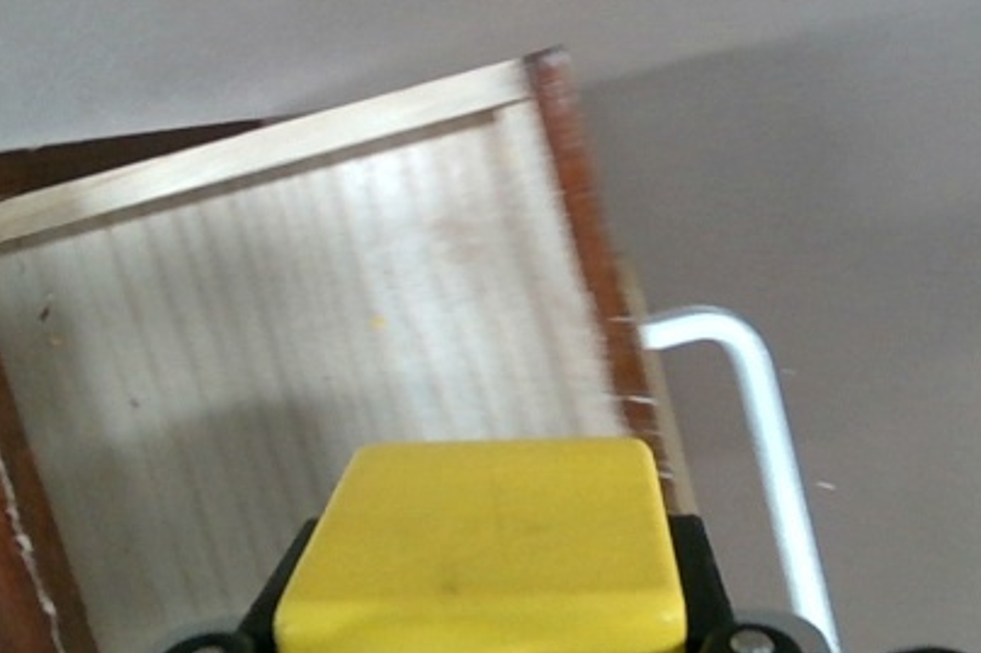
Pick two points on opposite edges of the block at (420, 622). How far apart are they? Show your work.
True size ≈ 5.1 cm
Opposite edges: (272, 627), (685, 615)
Size in pixels = √((685 − 272)² + (627 − 615)²) = 413 px
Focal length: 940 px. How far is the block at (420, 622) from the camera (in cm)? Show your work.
Depth = focal length × true size / size in pixels = 940 × 5.1 / 413 = 11.6 cm
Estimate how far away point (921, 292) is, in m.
0.399
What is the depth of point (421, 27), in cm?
39.7
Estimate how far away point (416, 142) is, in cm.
25.2
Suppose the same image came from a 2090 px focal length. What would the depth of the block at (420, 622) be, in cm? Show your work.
Depth = focal length × true size / size in pixels = 2090 × 5.1 / 413 = 25.8 cm
